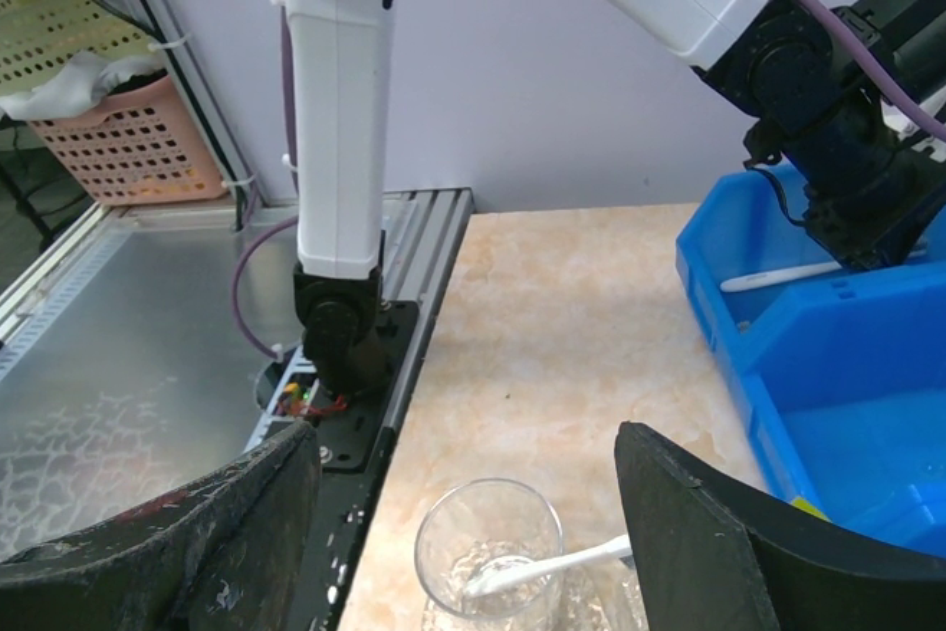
Question: Could you work out how far sideways the hand has to go to line up with the blue bin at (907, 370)?
A) right: 30.5 cm
B) left: 30.5 cm
Answer: A

Question: How far laterally do the gripper fingers have to travel to be aligned with the white toothbrush at (498, 581)? In cm, please.
Answer: Right: 1.0 cm.

Question: Give the depth of the white toothbrush at (498, 581) relative to the camera.
A) 69.7 cm
B) 9.6 cm
C) 18.6 cm
D) 36.0 cm
Answer: D

Question: What is the projected distance from the fingertips to the blue bin along the approach direction?
A) 29.2 cm
B) 19.2 cm
C) 12.6 cm
D) 44.5 cm
Answer: B

